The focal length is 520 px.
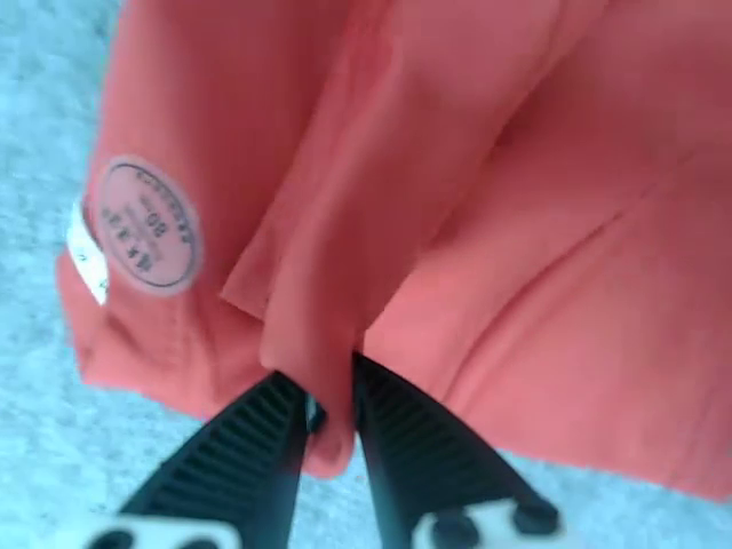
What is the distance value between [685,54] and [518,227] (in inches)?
2.24

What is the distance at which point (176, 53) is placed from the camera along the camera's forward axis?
0.131 meters

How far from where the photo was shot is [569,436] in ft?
0.528

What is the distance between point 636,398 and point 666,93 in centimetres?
8.6

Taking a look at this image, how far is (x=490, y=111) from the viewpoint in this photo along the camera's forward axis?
0.132 meters

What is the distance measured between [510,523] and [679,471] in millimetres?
121

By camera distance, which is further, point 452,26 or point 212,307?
point 212,307

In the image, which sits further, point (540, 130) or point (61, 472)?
point (61, 472)

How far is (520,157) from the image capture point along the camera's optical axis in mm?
138

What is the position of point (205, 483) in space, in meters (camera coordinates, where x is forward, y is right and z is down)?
(0.087, -0.026, 0.035)

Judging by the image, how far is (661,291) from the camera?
14.4 centimetres

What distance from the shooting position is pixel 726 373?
0.483ft

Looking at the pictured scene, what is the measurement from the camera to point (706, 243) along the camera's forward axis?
13.9 centimetres

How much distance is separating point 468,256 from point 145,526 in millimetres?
104

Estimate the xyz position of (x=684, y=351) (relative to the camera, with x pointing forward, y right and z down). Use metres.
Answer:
(0.148, 0.091, 0.022)

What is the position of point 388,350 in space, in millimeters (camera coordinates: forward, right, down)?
(159, 8, 23)

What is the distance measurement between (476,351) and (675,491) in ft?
0.291

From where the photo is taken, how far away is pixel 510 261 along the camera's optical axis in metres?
0.147

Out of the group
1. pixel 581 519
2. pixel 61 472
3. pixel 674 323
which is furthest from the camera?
pixel 61 472

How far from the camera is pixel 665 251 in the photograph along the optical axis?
141 millimetres

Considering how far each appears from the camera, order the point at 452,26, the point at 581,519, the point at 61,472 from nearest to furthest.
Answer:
the point at 452,26 < the point at 581,519 < the point at 61,472

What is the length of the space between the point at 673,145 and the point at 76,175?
0.177 metres

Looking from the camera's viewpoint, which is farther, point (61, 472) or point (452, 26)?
point (61, 472)
